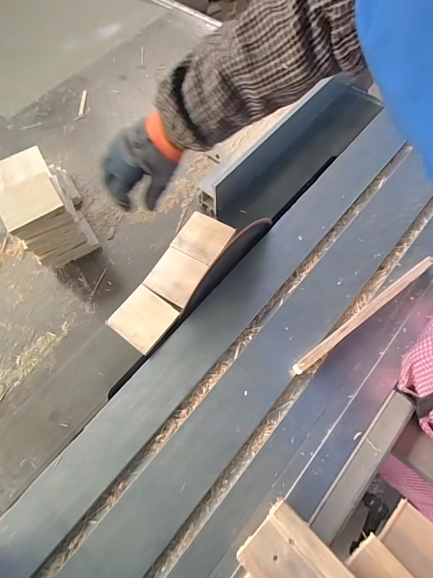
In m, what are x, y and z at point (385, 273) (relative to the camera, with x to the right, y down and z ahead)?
(0.298, -0.027, 0.578)

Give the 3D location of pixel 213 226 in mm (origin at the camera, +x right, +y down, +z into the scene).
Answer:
(-6, -116, 607)

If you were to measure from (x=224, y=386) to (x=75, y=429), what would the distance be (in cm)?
23.3

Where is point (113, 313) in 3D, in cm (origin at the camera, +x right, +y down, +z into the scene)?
(-17.4, 4.1, 53.7)

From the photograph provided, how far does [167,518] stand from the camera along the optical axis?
42.6 cm

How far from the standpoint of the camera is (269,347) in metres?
0.518

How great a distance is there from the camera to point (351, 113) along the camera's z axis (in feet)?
2.284

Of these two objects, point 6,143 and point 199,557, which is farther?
point 6,143

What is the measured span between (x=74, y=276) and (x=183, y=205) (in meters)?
0.246

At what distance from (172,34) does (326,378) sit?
94.1 centimetres

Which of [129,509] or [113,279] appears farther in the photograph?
[113,279]

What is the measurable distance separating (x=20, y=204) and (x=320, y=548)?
2.064 feet

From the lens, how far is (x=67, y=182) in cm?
64.5

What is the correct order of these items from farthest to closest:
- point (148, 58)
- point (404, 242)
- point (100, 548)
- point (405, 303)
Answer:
point (148, 58) → point (404, 242) → point (405, 303) → point (100, 548)

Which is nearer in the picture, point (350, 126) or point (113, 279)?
point (113, 279)

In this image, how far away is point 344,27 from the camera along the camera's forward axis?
289mm

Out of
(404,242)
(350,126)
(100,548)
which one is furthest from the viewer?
(350,126)

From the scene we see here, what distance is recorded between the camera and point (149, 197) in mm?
468

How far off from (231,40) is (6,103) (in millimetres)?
726

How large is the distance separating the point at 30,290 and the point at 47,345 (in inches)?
4.45

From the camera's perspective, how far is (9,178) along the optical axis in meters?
0.572

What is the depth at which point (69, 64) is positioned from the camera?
2.751 ft

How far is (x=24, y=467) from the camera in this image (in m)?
0.457
